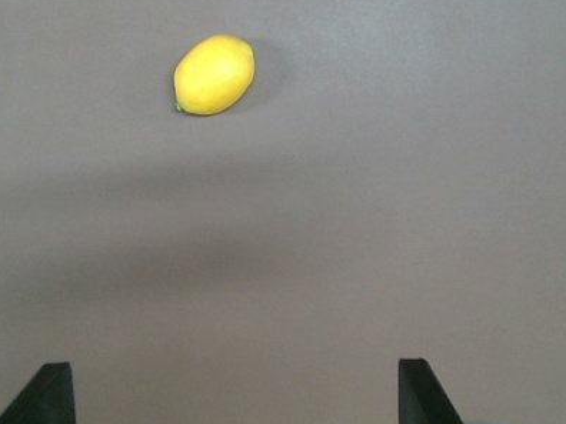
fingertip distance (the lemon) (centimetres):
37
